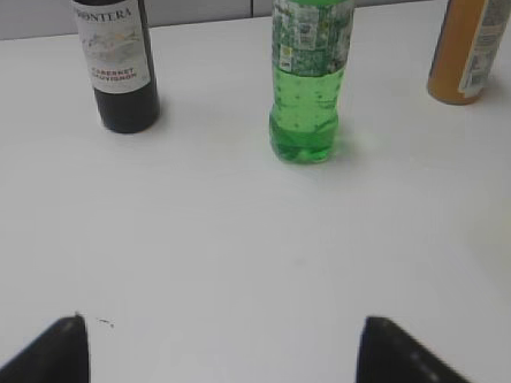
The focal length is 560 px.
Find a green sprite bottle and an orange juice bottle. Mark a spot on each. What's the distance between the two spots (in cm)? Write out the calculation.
Green sprite bottle: pixel (310, 64), depth ≈ 40.6 cm
Orange juice bottle: pixel (472, 30), depth ≈ 47.3 cm
Offset across the image ≈ 15.3 cm
Depth offset = 47.3 - 40.6 = 6.7 cm
Distance = sqrt(offset across the image^2 + depth offset^2) = sqrt(15.3^2 + 6.7^2) = 16.7 cm
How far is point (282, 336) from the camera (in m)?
0.371
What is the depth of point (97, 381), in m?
0.352
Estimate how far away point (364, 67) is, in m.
0.585
